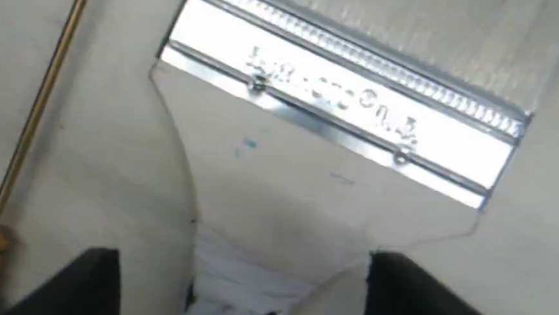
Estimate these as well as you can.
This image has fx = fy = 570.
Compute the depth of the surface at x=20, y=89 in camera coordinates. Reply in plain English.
Around 6.1 inches.

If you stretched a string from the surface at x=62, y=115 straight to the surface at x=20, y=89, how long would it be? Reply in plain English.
Estimated: 0.5 inches.

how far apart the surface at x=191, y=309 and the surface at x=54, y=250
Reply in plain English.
About 1.6 inches.

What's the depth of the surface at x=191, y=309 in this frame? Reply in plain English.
It's about 6.2 inches away.

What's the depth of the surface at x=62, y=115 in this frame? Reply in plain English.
The depth is 6.1 inches.

